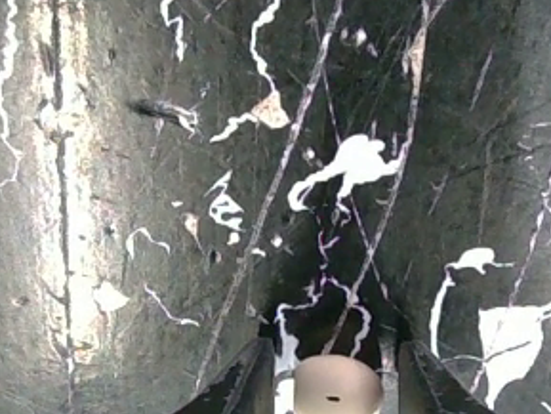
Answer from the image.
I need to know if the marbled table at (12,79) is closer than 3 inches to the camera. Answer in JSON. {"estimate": false}
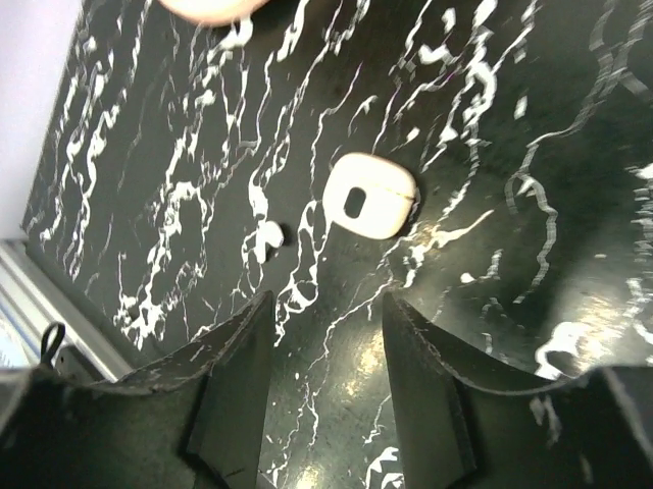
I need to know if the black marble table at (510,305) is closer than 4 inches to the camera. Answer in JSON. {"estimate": false}
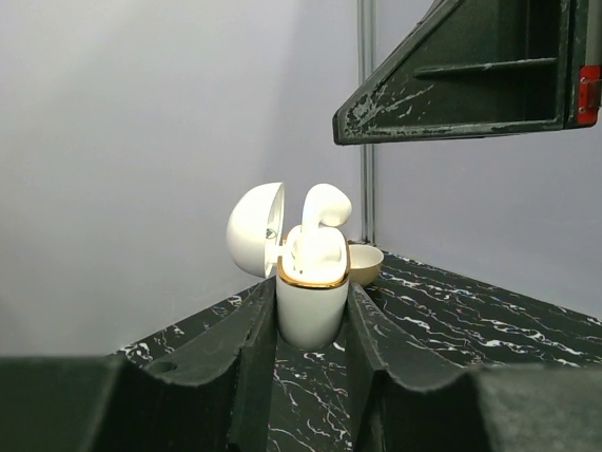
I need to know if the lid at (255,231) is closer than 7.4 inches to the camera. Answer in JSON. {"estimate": true}
